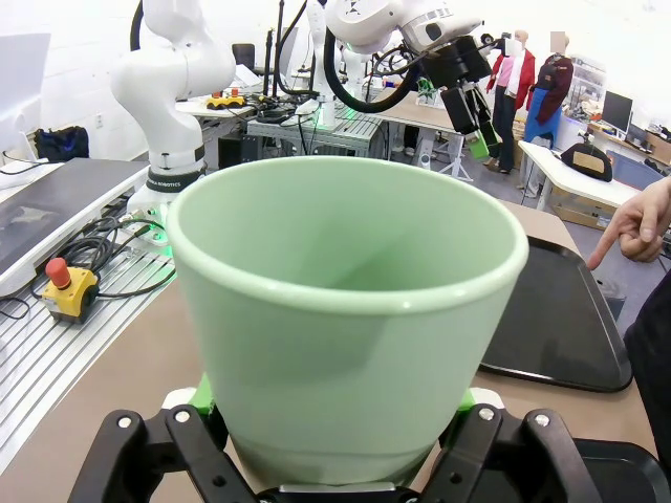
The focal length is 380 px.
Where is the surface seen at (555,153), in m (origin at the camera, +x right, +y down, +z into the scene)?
(0.934, -0.456, 1.389)

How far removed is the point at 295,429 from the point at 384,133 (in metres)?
2.087

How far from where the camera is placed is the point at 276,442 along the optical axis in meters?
0.078

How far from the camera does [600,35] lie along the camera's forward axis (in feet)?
10.656

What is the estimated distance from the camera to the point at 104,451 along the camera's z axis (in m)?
0.073

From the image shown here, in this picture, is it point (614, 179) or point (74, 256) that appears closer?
point (74, 256)

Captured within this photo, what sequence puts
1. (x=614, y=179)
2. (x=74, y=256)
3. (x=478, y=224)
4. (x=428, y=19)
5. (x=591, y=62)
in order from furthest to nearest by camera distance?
(x=591, y=62)
(x=614, y=179)
(x=74, y=256)
(x=428, y=19)
(x=478, y=224)

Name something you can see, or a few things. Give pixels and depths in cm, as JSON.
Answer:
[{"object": "tumbler", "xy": [346, 315], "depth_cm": 5.4}]

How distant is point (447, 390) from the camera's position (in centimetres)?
7.2

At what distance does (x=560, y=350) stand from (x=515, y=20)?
15.215ft

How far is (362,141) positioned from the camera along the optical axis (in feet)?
5.301

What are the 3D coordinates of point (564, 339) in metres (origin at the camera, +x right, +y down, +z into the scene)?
(0.288, 0.100, 0.412)

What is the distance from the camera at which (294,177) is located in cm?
11.3

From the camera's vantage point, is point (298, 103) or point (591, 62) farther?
point (591, 62)

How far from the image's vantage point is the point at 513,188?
10.756 ft

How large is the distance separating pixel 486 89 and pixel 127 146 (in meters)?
3.882

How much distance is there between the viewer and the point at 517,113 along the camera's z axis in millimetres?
3690

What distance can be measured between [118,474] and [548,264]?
0.637 m
